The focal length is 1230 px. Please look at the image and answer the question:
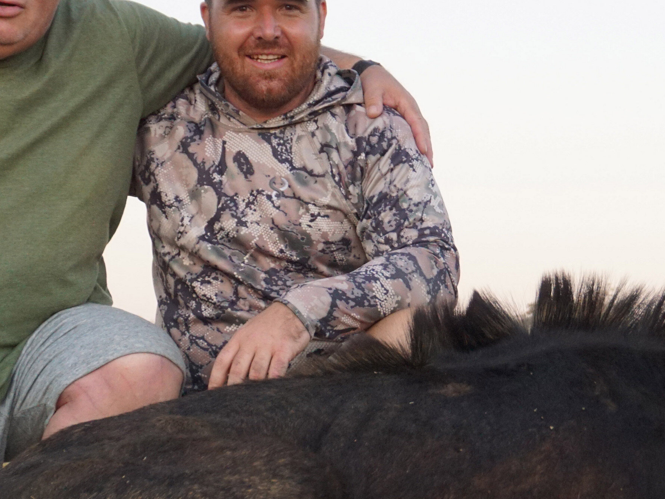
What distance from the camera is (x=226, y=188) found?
5980mm

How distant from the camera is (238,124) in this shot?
6.05m

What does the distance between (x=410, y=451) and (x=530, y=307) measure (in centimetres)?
90

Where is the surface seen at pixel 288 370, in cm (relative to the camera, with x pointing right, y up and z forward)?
(-17, -48, 497)

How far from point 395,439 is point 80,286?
2.14m

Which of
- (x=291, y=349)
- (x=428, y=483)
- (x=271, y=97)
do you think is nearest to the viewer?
(x=428, y=483)

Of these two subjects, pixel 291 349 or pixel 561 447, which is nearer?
pixel 561 447

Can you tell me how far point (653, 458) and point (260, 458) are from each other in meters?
1.28

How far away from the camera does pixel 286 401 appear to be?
14.1 feet

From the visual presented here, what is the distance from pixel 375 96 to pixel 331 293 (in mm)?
1279

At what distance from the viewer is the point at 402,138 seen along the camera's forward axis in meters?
5.89

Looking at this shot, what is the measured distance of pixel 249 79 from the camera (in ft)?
19.4

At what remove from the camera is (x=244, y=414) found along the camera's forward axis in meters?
4.24

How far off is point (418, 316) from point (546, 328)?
49cm

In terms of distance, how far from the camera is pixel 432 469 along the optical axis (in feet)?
13.1

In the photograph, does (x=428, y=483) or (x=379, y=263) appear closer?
(x=428, y=483)

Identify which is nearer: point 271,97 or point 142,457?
point 142,457

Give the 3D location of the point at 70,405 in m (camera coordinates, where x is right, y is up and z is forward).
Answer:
(-1.04, -0.63, 5.12)

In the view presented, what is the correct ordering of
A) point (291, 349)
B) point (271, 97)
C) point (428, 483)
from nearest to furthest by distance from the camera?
point (428, 483) < point (291, 349) < point (271, 97)

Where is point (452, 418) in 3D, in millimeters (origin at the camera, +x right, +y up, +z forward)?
(405, -572, 4120)

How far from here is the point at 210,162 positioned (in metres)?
6.04

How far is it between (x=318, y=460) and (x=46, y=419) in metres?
1.75

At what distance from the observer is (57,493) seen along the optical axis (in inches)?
158
